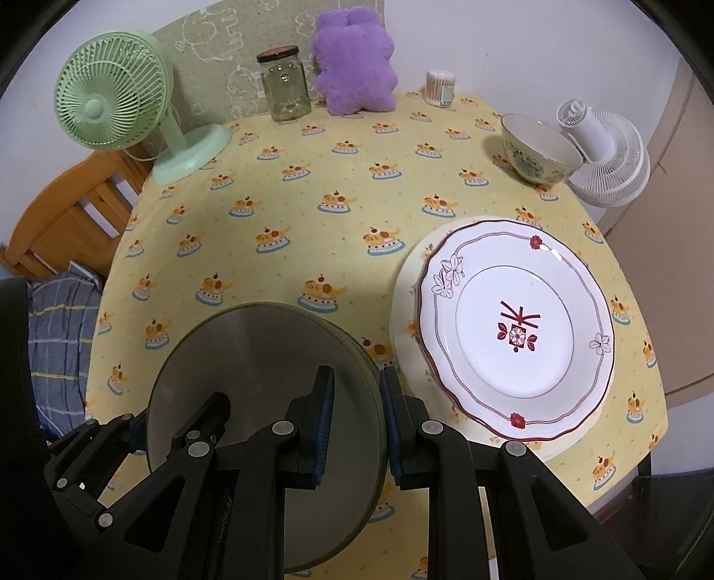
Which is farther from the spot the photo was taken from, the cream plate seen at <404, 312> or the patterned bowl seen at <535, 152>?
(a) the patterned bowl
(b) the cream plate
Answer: a
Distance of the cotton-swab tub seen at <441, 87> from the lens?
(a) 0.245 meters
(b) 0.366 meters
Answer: b
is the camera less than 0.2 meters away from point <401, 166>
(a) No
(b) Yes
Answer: a
